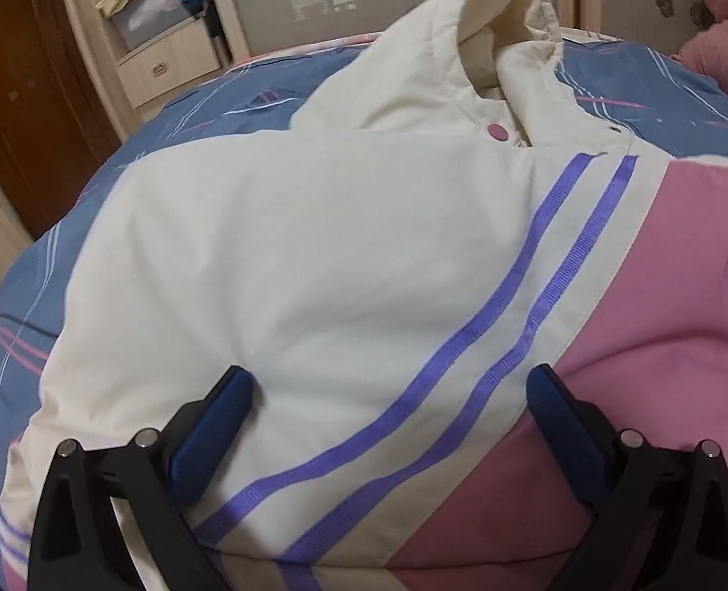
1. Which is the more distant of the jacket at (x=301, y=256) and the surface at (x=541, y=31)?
surface at (x=541, y=31)
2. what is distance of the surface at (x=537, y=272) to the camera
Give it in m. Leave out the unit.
0.108
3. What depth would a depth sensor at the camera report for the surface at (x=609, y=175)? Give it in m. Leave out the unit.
0.101
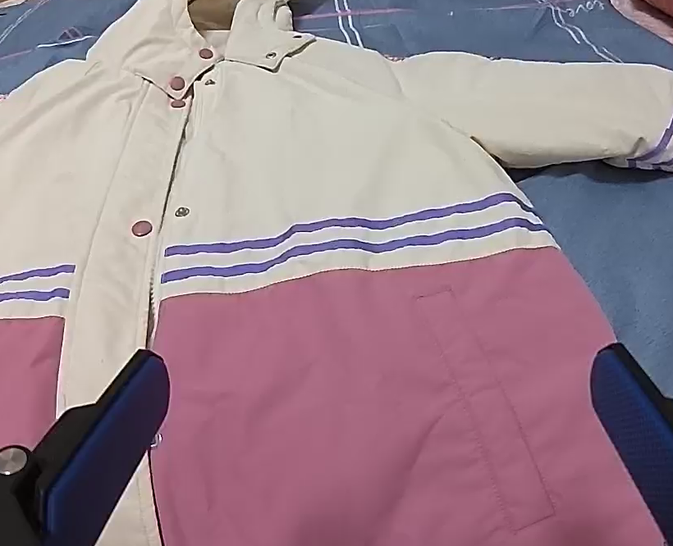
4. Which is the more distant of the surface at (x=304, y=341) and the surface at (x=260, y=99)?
surface at (x=260, y=99)
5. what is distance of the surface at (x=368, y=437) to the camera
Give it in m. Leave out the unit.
0.235
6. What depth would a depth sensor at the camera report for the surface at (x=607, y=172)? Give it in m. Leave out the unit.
0.361
